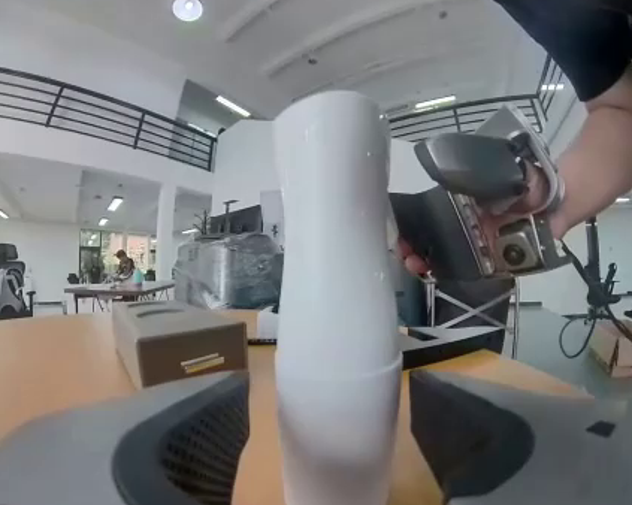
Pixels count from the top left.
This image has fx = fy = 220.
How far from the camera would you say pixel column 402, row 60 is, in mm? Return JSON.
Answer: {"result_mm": 5626}
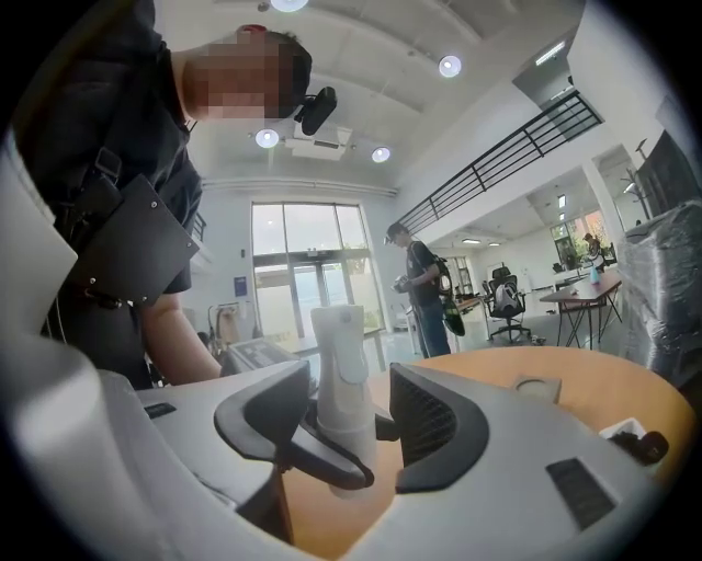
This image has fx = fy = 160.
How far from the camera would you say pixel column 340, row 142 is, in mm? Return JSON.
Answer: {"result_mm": 4453}
